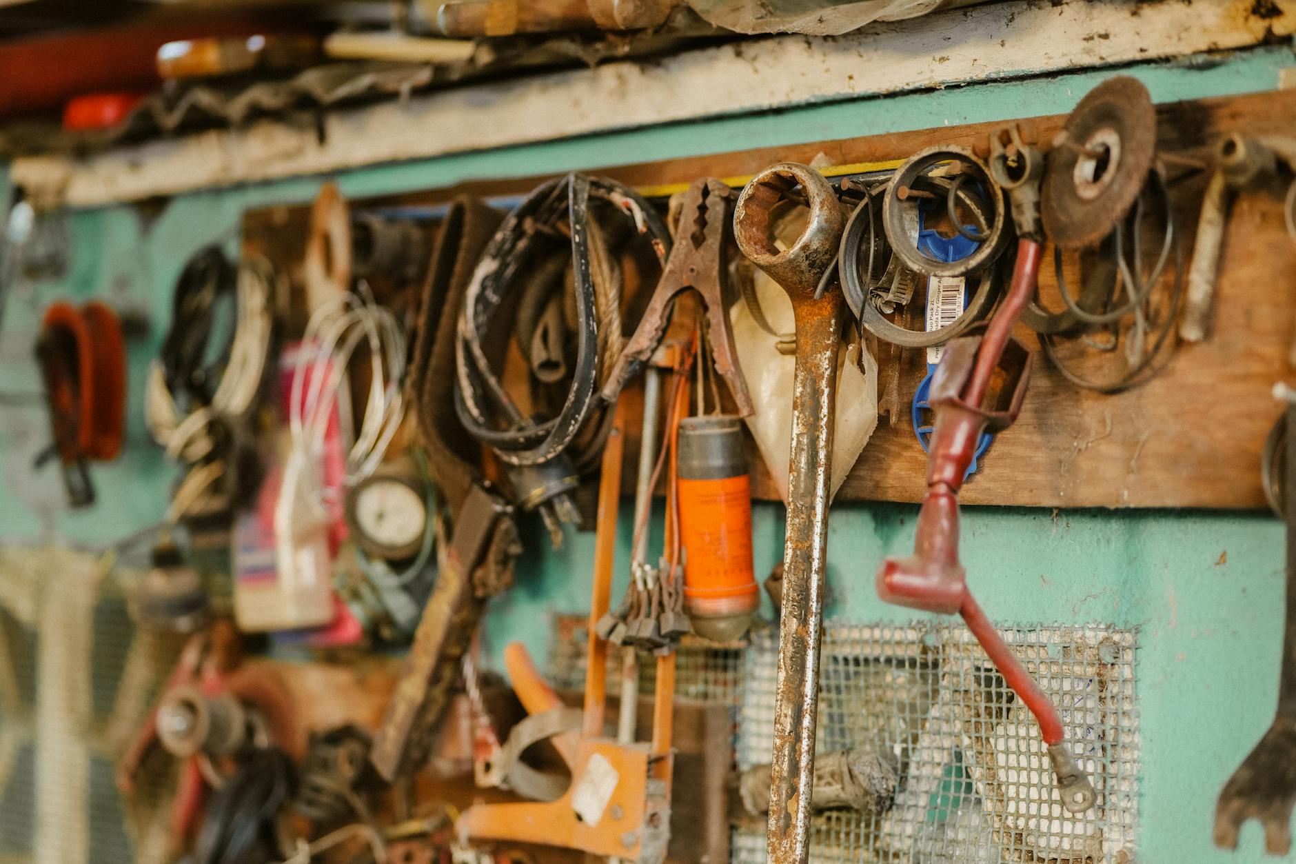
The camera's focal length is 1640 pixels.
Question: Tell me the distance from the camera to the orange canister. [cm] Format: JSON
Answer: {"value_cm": 105.5}

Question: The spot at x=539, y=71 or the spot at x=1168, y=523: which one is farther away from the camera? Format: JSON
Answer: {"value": "spot at x=539, y=71"}

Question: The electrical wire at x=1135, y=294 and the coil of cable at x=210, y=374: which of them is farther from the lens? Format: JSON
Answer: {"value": "coil of cable"}

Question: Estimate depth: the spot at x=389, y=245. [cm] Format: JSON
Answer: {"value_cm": 123.3}

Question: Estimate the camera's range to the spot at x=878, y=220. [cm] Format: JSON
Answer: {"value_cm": 102.6}

